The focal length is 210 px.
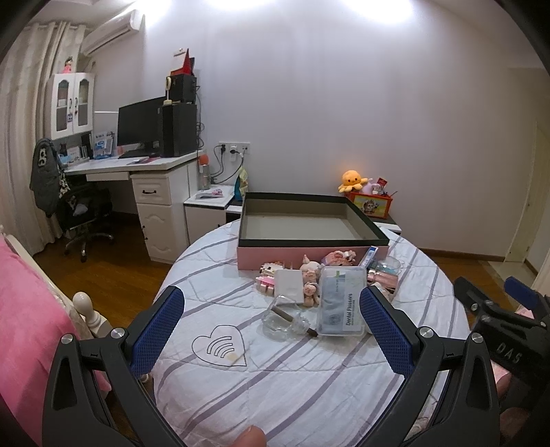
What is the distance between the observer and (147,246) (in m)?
1.350

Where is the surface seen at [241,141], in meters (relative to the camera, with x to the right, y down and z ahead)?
(-0.206, -0.632, 1.470)

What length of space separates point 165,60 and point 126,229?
1.635 metres

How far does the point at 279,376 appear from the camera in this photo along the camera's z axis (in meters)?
0.186

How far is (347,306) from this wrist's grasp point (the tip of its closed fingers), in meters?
0.152

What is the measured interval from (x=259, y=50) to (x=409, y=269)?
1.609 m

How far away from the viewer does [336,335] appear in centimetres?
22.7

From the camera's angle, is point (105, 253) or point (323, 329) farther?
point (105, 253)

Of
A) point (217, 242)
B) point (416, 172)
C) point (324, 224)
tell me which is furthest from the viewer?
point (416, 172)

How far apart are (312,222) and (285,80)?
4.064ft

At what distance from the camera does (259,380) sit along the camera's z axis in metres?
0.181

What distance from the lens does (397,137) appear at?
4.210 ft

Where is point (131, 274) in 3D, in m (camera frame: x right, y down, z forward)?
(-0.993, 0.341, 1.256)

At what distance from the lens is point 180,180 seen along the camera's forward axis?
1.253 metres

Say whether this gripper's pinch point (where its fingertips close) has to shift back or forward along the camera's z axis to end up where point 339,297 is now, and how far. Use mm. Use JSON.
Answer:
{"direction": "forward", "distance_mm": 107}

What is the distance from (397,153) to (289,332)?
161.1cm

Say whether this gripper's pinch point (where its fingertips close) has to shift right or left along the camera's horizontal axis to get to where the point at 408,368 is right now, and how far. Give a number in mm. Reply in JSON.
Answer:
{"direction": "right", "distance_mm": 52}

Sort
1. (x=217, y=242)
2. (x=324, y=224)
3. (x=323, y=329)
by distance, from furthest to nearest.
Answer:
(x=324, y=224), (x=217, y=242), (x=323, y=329)

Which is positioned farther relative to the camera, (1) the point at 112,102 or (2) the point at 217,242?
(1) the point at 112,102

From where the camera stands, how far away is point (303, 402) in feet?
0.513

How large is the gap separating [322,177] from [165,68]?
5.270 feet

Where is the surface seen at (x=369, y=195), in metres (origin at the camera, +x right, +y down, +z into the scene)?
(0.672, -0.207, 1.303)

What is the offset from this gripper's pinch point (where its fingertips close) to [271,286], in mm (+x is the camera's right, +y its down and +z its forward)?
(3, 54, 175)

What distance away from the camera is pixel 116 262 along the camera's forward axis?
132.7 centimetres

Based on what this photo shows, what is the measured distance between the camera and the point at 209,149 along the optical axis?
1.515m

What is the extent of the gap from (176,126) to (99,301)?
125.3 cm
